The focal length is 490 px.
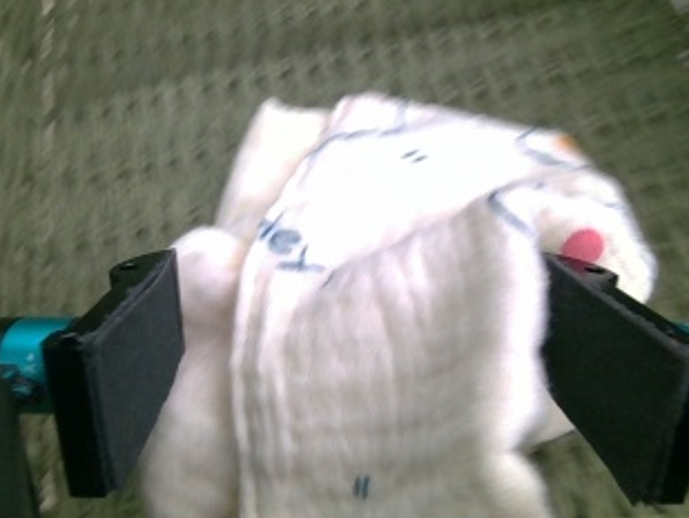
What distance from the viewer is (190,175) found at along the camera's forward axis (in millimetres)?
171

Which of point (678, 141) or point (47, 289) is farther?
point (678, 141)

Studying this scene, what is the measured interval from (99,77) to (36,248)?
7.6 centimetres

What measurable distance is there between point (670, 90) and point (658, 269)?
7.1 centimetres

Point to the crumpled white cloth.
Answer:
(391,324)

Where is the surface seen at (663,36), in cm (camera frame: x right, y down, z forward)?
(12.1, -8.4, 19.3)

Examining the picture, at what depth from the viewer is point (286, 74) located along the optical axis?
187 mm

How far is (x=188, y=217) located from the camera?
0.540 feet

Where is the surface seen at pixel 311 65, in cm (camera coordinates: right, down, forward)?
(-1.3, -7.6, 18.9)

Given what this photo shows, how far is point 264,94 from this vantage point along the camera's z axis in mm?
183

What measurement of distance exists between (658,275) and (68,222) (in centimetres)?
19.7

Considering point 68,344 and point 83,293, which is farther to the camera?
point 83,293

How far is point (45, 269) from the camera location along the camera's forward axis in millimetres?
156

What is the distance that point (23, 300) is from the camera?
143 millimetres

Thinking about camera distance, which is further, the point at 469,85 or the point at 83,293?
the point at 469,85

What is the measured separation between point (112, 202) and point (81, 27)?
3.45 inches

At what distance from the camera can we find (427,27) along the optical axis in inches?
7.71

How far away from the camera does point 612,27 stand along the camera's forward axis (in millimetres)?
195
